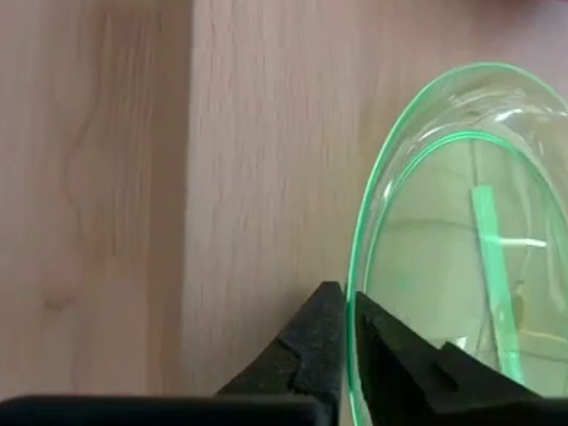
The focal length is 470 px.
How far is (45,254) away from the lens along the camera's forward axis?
208mm

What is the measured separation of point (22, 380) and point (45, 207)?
2.88 inches

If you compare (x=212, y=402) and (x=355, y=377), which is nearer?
(x=212, y=402)

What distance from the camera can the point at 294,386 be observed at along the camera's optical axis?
0.061 metres

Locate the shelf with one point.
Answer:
[48, 173]

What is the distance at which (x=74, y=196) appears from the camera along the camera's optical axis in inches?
8.54

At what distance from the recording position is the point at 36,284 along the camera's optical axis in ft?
0.671

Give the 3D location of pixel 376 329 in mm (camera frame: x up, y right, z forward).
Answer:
(-20, 16, 82)

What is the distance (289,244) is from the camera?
4.28 inches

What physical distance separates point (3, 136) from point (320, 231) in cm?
16.1

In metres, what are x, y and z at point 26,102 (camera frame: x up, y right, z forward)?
(0.049, -0.113, 0.210)

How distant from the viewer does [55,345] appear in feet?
0.674

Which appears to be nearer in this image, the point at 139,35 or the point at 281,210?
the point at 281,210

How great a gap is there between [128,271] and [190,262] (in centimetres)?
14.3

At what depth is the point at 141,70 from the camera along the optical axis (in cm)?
24.1

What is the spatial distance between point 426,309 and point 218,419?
0.372 ft

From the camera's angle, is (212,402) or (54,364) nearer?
(212,402)

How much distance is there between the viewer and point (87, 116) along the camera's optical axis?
0.224 metres
